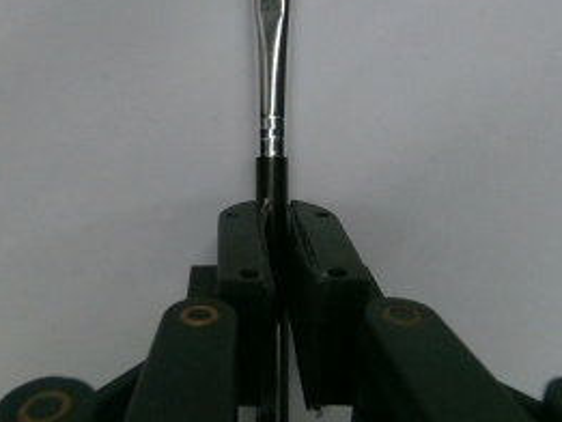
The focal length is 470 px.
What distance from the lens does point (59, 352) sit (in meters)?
0.105

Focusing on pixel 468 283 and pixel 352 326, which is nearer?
pixel 352 326

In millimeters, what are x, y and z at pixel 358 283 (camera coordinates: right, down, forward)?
(12, 11, 74)

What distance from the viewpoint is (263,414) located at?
0.294 feet

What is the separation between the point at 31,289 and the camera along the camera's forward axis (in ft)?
0.345

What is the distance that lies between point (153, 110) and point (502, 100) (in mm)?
84

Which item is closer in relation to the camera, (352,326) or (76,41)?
(352,326)

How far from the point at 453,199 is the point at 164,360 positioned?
83 millimetres

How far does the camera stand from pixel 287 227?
97 mm

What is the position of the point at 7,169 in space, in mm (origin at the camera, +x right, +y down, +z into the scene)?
(-66, -10, 106)

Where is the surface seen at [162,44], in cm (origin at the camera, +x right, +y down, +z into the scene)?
(-2.9, -4.1, 11.2)

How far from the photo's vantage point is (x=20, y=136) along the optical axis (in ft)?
0.352

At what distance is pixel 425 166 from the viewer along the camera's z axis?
4.57 inches

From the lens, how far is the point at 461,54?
0.390 ft

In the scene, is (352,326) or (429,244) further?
(429,244)

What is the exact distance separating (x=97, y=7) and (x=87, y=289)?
0.227ft

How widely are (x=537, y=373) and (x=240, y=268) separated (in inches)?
3.23

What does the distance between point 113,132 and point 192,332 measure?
0.064m

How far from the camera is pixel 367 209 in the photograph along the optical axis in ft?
0.375

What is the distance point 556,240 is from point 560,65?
0.139 ft

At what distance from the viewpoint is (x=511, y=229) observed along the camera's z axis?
0.117 meters
